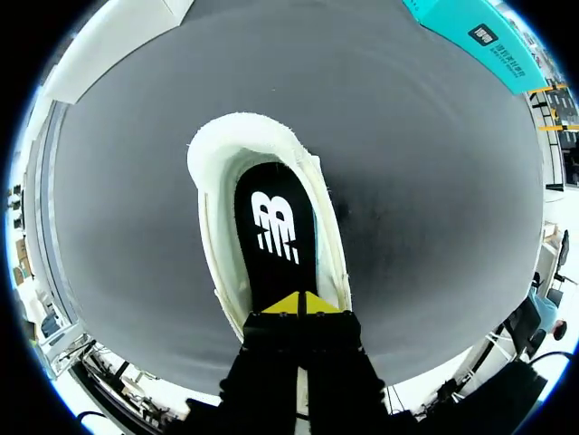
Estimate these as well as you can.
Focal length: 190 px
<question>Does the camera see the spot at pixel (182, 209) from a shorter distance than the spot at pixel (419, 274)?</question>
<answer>Yep</answer>
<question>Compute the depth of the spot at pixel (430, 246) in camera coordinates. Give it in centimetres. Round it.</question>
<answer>20 centimeters</answer>
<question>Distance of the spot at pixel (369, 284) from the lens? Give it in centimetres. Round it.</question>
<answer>20 centimeters</answer>
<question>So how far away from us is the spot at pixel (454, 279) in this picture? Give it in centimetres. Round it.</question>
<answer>21 centimeters</answer>
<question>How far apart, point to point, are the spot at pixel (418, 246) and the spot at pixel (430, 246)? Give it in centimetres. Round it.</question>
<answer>2 centimeters</answer>
